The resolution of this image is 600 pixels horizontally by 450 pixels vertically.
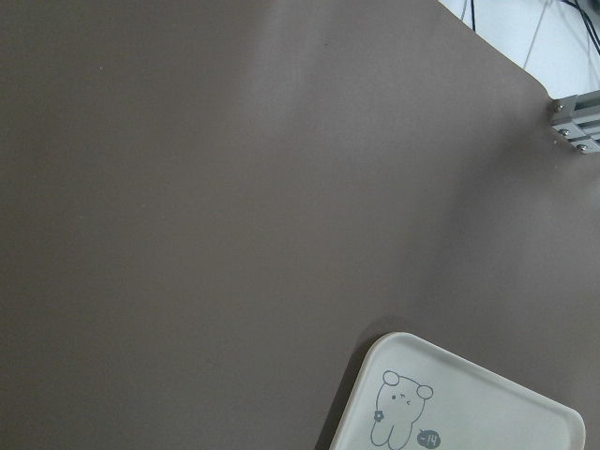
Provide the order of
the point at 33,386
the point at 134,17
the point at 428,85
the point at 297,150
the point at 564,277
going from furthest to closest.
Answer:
the point at 564,277
the point at 428,85
the point at 297,150
the point at 134,17
the point at 33,386

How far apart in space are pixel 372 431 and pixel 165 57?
0.339m

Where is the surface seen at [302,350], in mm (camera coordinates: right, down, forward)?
(2, 97, 347)

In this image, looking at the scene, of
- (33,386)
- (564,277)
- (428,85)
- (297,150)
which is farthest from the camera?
(564,277)

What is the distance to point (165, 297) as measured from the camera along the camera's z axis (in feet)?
0.997

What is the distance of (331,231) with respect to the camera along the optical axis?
14.03 inches

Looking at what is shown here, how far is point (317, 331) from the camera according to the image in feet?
1.155

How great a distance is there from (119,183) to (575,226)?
0.465 metres

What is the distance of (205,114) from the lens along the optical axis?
0.314 m

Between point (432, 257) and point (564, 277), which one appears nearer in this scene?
point (432, 257)

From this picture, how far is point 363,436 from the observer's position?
36.9cm

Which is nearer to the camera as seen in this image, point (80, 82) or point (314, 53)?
point (80, 82)

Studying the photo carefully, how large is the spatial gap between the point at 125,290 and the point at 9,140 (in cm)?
11.6

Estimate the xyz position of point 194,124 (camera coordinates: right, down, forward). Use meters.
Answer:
(-0.075, -0.074, 0.311)

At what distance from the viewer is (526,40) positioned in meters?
0.593

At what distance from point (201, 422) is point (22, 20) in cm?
29.1

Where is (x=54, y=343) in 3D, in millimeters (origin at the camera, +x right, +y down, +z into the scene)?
(-156, 74, 277)

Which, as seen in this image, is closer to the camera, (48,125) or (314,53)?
(48,125)

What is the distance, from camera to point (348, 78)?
361mm

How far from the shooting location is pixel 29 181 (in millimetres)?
270

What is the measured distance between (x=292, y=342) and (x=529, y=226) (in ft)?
0.919

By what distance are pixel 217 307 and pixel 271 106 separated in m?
0.157

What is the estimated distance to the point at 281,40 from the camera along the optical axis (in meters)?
0.337
